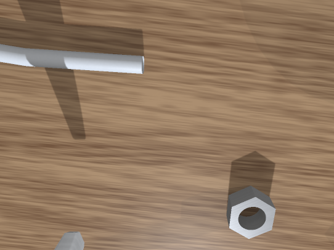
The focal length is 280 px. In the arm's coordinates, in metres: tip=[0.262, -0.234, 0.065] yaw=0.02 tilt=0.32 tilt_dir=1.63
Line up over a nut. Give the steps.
Nut: at (254, 221)
Going straight down, the gripper lands at: (208, 204)
Offset right in the image ≈ 0.021 m
Offset up in the image ≈ -0.006 m
Image right, in the arm's axes = (cos(yaw), sin(yaw)) = (cos(0.02), sin(0.02)) = (1.000, 0.020)
Image up, in the arm's axes = (-sin(yaw), cos(yaw)) = (-0.020, 1.000)
Move = offset right * image right + offset up * image up = 0.021 * (1.000, 0.020) + (-0.006) * (-0.020, 1.000) = (0.021, -0.006) m
New position = tip + move = (0.262, -0.234) + (0.021, -0.006) = (0.283, -0.240) m
Distance to move = sqrt(0.021^2 + (-0.006)^2) = 0.022 m
Lined up to begin with (within 0.02 m)? 0.022 >= 0.02, so no
